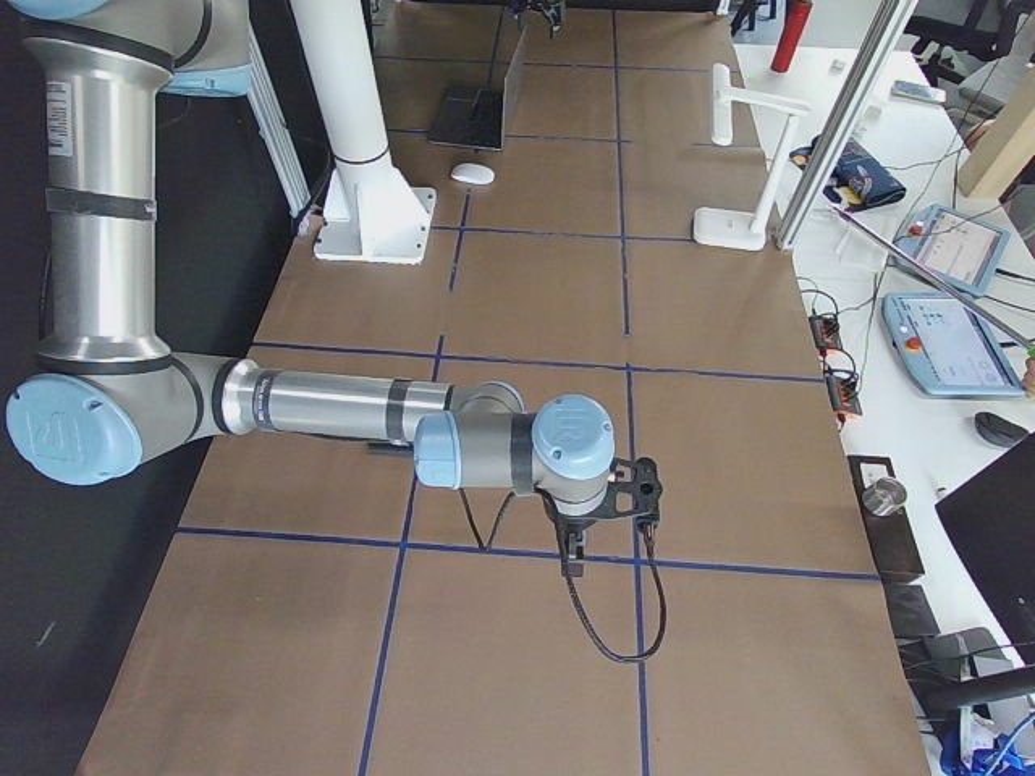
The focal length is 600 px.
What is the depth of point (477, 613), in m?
0.958
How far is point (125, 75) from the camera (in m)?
0.543
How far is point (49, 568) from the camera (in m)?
0.877
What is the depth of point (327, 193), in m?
1.407
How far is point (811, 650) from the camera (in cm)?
92.9
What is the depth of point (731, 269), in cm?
140.4
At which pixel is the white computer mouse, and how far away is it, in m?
(471, 173), 1.574 m
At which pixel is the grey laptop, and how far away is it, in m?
(473, 118), 1.738 m
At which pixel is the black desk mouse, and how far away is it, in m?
(1001, 432), 1.245 m
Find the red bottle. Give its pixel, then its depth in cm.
(793, 25), 201.3 cm
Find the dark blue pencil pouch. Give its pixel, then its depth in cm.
(859, 178), 171.6 cm
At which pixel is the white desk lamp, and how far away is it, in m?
(717, 227), 1.452 m
